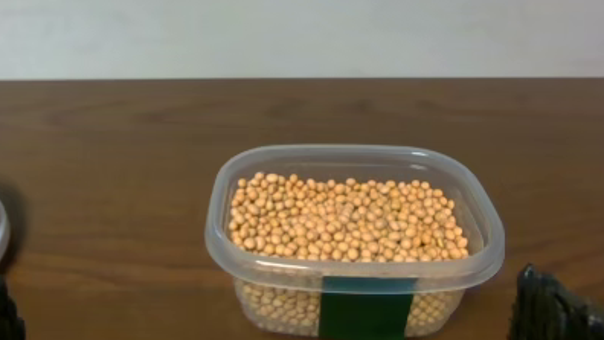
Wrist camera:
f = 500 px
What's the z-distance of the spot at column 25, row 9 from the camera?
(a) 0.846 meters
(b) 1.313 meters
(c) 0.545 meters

(c)

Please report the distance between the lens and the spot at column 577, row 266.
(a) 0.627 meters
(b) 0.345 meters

(b)

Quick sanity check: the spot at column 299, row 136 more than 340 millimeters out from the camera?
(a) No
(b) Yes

(b)

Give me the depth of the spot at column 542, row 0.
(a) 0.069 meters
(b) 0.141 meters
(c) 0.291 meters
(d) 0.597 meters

(d)

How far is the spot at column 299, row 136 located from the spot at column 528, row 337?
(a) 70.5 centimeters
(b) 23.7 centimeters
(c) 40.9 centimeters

(c)

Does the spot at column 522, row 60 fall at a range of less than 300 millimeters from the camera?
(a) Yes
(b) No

(b)

